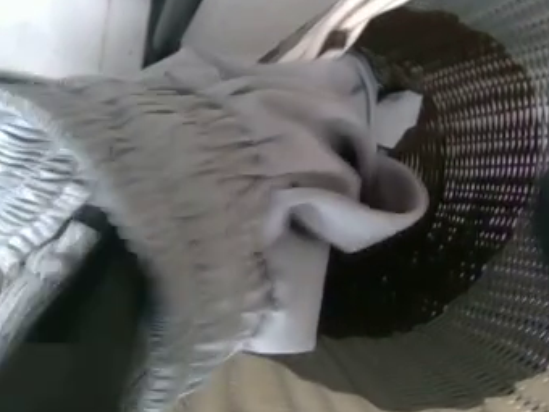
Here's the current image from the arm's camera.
From the lens, the point at (454, 181) is about 0.671m away.
The distance separating the point at (427, 267) and the point at (483, 372) is roughly 0.222m.
Of the point at (393, 390) and the point at (62, 7), the one farther from the camera is the point at (62, 7).
